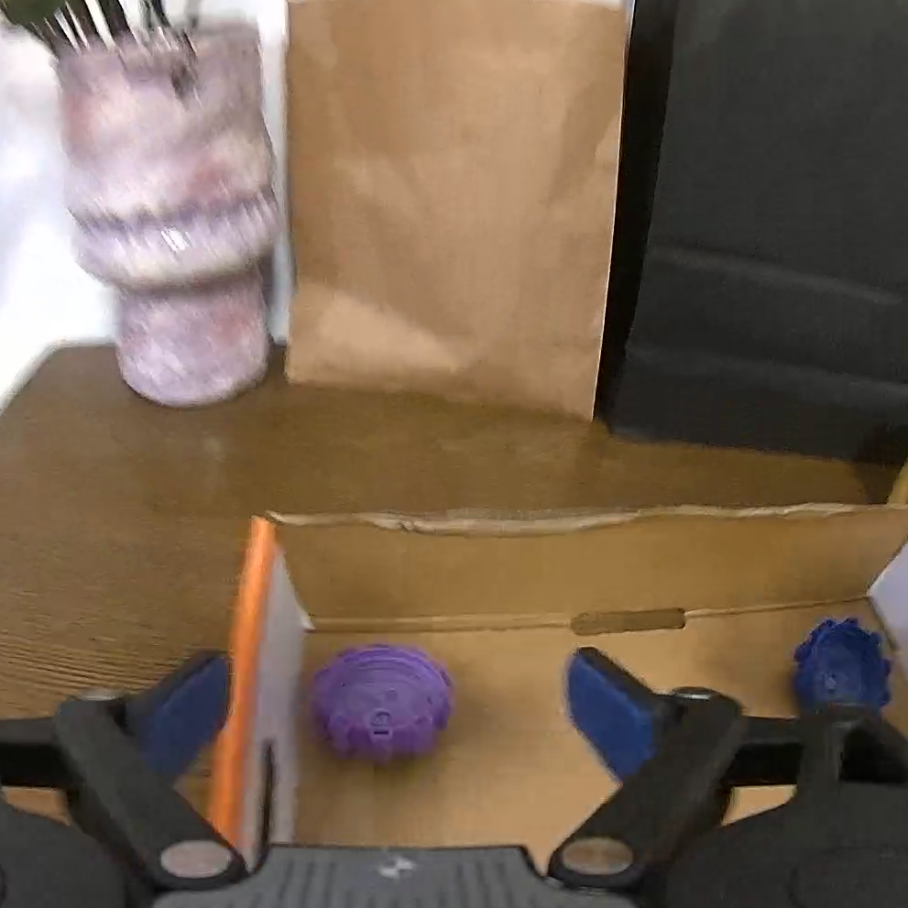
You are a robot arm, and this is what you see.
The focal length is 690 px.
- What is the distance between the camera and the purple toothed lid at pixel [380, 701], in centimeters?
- Roughly 25 cm from the viewpoint.
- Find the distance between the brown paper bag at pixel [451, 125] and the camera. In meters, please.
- Maybe 0.35 m.
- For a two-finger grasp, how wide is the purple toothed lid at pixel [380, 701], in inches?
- About 2 in.
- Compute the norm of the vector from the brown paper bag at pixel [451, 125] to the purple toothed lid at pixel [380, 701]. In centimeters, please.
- Around 31 cm.
